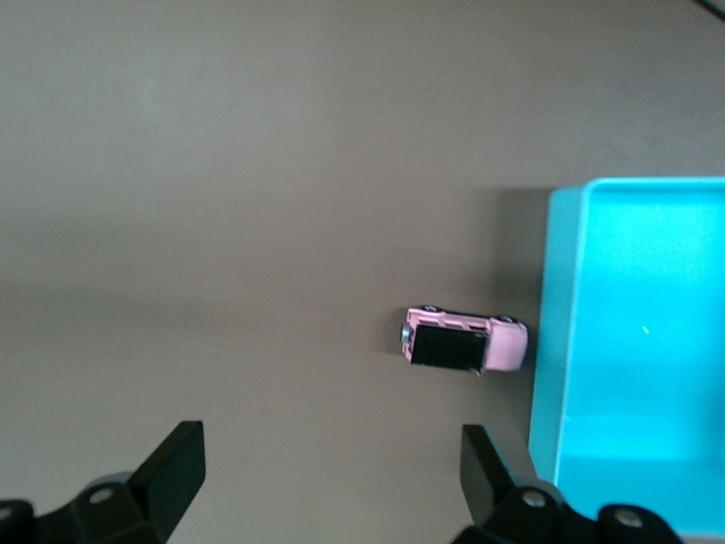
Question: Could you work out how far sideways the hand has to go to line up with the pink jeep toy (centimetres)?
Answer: 9.0 to the right

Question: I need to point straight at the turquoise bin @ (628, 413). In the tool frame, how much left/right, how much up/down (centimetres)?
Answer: 30.0 to the right, 12.7 down

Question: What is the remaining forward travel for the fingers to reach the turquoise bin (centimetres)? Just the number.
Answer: 29.3

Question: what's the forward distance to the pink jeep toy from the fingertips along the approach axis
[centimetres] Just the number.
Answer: 25.6

